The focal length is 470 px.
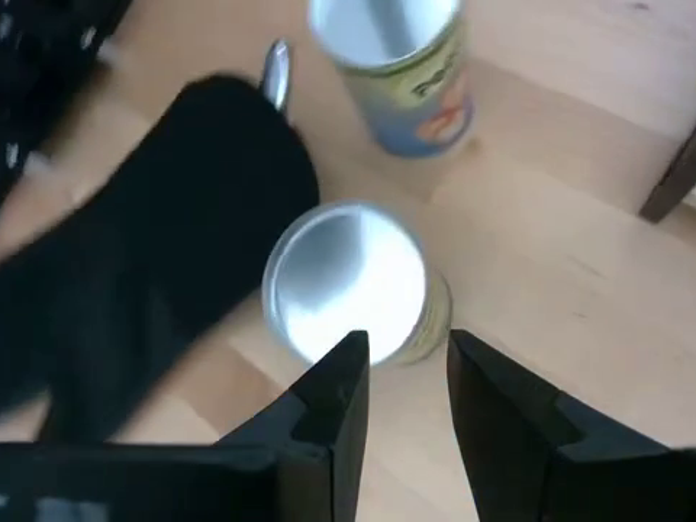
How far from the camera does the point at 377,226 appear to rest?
0.582ft

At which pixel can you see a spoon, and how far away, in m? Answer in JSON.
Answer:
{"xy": [274, 65], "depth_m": 0.328}

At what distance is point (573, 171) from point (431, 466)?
0.586ft

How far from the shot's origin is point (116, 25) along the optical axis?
1.271ft

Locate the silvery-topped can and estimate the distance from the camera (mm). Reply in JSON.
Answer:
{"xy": [345, 283], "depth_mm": 179}

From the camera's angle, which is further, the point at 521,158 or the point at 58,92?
the point at 58,92

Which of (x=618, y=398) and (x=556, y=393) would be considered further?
(x=618, y=398)

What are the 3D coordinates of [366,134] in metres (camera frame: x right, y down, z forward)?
(0.012, -0.081, 0.301)

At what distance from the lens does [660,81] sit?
0.25 metres

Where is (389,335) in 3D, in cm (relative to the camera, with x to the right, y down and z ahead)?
(1.5, 2.8, 17.3)

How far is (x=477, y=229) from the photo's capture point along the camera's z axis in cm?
26.6

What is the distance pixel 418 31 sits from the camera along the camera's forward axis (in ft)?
0.65

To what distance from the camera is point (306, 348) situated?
0.590 feet

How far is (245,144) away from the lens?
0.29 m

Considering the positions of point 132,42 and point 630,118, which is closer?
point 630,118

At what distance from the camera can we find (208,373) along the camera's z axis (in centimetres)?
30.2

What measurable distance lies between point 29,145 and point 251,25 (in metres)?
0.20

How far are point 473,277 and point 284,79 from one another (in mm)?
187

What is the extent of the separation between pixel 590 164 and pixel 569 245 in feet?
0.15

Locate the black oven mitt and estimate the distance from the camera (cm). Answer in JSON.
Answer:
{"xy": [112, 290], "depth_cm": 31.8}
